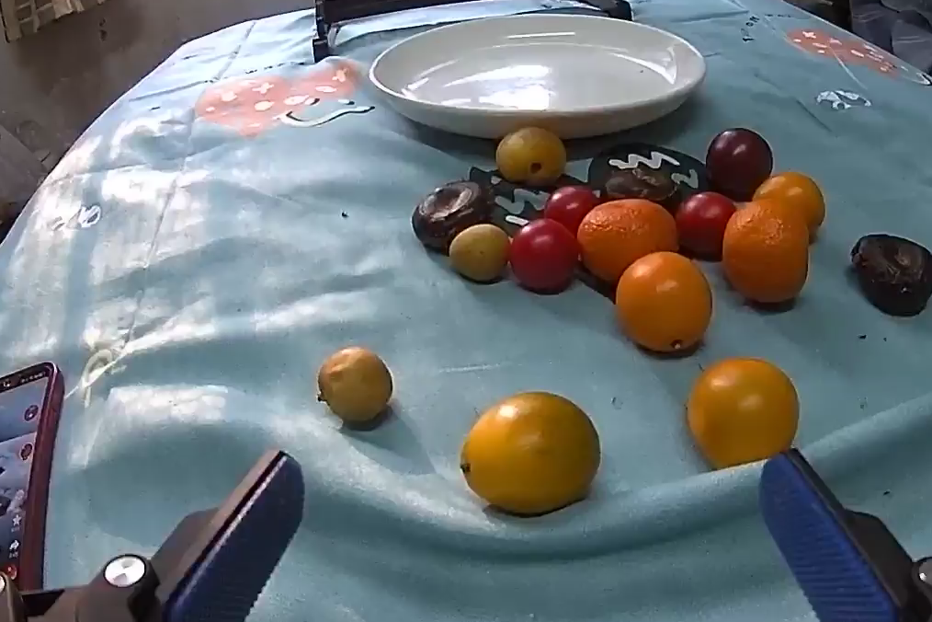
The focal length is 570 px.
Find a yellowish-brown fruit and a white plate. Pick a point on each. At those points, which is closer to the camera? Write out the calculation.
Yellowish-brown fruit: pixel (353, 378), depth ≈ 19.1 cm
White plate: pixel (573, 75), depth ≈ 44.0 cm
Depths: 19.1 < 44.0
Closer: yellowish-brown fruit
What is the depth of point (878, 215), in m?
0.291
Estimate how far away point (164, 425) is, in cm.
18.7
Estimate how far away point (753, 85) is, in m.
0.430
